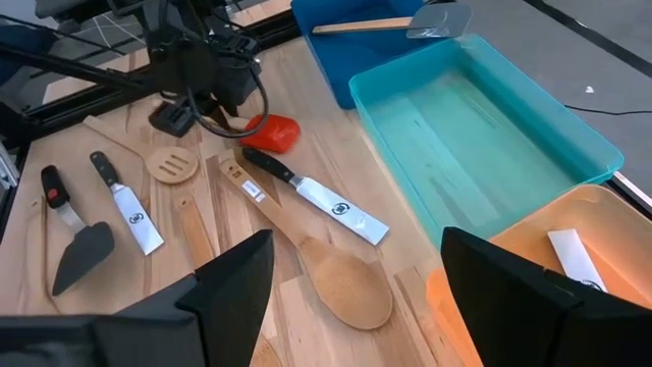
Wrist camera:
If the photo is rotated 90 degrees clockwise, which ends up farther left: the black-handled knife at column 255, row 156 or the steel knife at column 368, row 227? the steel knife
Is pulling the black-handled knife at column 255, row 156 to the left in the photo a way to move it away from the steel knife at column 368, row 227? yes
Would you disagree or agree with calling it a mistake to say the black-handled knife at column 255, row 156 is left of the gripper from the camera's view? disagree
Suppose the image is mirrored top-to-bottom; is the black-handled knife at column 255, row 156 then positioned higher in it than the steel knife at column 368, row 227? no
